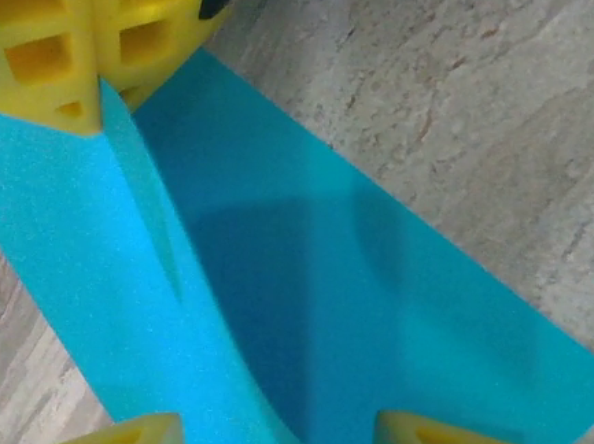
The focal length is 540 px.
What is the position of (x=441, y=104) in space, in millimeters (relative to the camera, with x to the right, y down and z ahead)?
(26, -21, 101)

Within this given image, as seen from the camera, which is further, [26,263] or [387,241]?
[26,263]

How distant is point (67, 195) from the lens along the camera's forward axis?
0.153 metres

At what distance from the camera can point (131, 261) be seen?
5.41 inches

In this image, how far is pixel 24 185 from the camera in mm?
168

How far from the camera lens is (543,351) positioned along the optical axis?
8.9 centimetres

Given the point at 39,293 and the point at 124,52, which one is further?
the point at 39,293

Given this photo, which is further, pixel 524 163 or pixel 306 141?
pixel 306 141

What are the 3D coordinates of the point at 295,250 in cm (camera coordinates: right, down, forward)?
(0.0, 0.6, 11.5)

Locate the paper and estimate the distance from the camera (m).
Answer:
(372, 282), 0.106 m

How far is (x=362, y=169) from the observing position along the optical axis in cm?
10.9

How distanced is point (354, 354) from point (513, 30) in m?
0.065

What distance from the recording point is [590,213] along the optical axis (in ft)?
0.286

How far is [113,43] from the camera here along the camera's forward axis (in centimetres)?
9.1

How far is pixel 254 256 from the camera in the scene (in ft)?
0.395

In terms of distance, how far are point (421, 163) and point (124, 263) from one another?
3.19 inches

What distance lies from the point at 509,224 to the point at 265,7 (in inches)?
2.86
